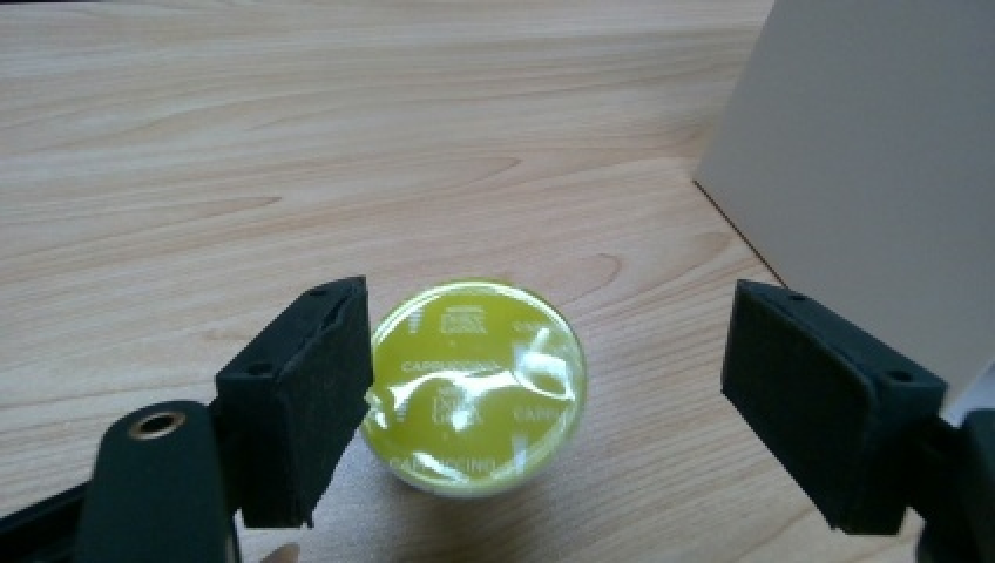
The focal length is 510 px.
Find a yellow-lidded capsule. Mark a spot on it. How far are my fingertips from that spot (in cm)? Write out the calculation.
Where the fingertips would meet: pixel (543, 310), depth ≈ 11.2 cm
Yellow-lidded capsule: pixel (477, 390), depth ≈ 9.8 cm
Ahead = object depth - fingertip depth = 9.8 - 11.2 = -1.4 cm
Right of the fingertips ≈ -1.4 cm
Down from the fingertips ≈ 1.5 cm
Total distance = √(ahead² + right² + down²) = √((-1.4)² + (-1.4)² + 1.5²) = 2.5 cm
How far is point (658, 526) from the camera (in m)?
0.132
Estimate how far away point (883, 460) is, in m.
0.065
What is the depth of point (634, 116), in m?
0.251
